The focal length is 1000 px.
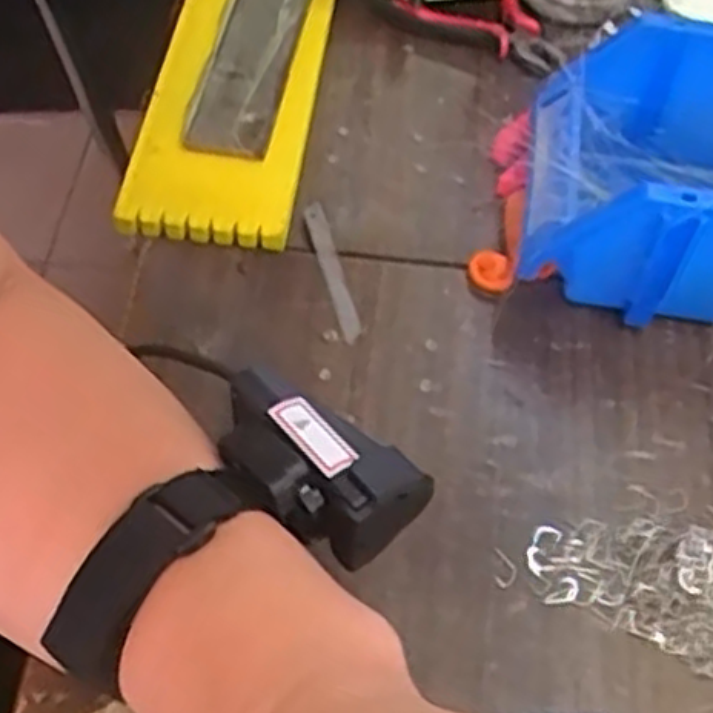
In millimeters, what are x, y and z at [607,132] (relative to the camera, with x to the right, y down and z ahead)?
(122, -108, 494)

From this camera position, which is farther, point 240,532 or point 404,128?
point 404,128

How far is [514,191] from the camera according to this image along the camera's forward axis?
493 millimetres

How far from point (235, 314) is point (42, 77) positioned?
0.674 metres

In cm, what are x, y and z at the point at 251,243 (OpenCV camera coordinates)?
(-5.0, -5.3, 47.4)

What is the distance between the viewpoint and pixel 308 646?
0.893 feet

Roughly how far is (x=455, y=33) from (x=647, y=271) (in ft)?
0.725

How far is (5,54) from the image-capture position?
100.6cm

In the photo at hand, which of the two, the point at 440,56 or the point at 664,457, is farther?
the point at 440,56

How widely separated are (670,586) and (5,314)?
0.267 metres

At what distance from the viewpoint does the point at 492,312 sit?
0.464 metres

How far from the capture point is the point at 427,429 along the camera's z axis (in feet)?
1.398

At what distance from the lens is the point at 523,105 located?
552 millimetres

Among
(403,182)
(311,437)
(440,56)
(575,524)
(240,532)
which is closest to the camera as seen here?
(240,532)

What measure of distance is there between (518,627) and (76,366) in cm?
19.0

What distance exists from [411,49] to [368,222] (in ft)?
0.445

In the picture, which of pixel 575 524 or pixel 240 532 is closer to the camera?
pixel 240 532

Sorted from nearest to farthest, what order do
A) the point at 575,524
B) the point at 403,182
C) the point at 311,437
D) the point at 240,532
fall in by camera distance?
the point at 240,532, the point at 311,437, the point at 575,524, the point at 403,182

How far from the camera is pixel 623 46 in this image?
48.9cm

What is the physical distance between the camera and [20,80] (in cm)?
101.7

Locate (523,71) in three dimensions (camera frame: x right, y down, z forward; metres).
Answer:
(0.093, -0.159, 0.569)

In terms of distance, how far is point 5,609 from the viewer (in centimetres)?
32.4

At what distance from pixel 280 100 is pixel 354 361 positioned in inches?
6.33
